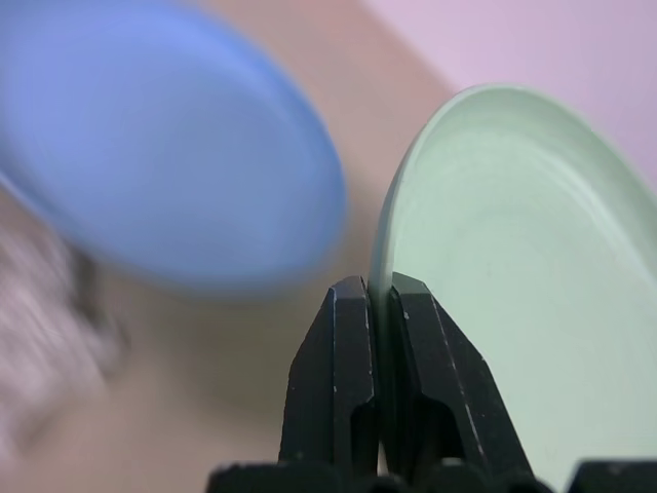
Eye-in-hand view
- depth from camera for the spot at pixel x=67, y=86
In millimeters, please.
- Approximately 193 mm.
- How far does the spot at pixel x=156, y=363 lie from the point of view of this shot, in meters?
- Approximately 0.158 m.
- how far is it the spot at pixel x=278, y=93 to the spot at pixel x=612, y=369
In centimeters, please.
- Approximately 24.9 cm.
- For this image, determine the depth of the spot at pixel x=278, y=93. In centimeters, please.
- Approximately 28.4 cm.
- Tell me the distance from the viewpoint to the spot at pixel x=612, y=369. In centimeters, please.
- Approximately 17.1 cm.
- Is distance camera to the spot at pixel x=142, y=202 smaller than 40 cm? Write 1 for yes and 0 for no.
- 1
